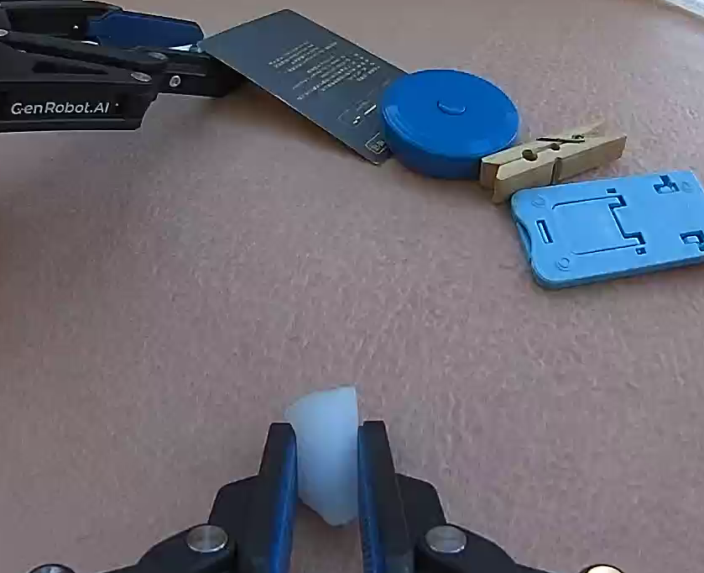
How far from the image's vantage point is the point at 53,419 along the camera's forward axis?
0.14 meters

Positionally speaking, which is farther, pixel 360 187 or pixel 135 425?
pixel 360 187

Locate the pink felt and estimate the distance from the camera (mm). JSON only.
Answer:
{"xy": [156, 312], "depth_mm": 156}

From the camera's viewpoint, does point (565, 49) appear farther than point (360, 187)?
Yes

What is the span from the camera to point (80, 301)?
0.16m

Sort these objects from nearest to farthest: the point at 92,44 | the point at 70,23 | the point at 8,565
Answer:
1. the point at 8,565
2. the point at 92,44
3. the point at 70,23

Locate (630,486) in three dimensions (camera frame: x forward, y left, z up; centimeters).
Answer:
(11.5, -7.4, -5.1)

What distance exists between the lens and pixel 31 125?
0.13 metres

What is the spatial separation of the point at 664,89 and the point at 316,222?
0.18 metres

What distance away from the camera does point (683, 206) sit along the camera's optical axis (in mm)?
152

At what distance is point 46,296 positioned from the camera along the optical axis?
0.17 metres

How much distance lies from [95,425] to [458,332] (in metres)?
0.11

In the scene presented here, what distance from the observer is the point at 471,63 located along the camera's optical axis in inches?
8.45

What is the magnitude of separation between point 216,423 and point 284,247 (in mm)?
60

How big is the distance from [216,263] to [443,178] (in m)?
0.08

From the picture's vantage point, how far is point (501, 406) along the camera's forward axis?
0.13 metres

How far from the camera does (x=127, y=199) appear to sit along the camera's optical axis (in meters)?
0.19

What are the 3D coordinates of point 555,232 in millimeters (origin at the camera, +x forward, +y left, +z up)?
(154, -64, 17)
